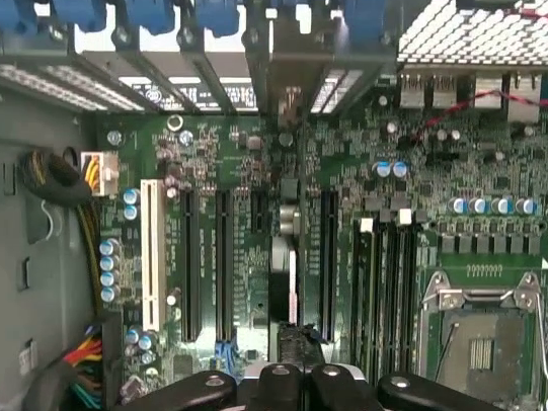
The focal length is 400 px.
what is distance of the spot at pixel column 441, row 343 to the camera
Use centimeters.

approximately 23.9 centimeters

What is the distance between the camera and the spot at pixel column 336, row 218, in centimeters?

approximately 23.4 centimeters

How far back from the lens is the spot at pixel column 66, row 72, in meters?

approximately 0.146 meters

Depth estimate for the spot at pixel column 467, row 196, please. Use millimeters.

approximately 236 millimeters

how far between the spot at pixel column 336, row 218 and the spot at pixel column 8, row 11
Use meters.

approximately 0.176 meters

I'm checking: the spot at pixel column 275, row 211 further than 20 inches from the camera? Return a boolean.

false

